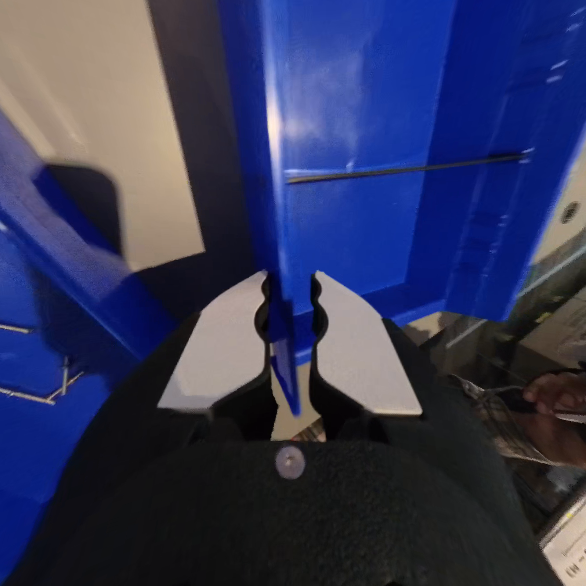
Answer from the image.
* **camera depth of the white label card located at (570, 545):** 18.5 in
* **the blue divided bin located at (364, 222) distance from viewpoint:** 9.4 in
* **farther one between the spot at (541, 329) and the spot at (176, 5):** The spot at (541, 329)
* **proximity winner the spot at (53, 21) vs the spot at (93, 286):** The spot at (93, 286)
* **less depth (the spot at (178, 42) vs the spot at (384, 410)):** The spot at (384, 410)
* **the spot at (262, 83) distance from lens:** 3.5 in
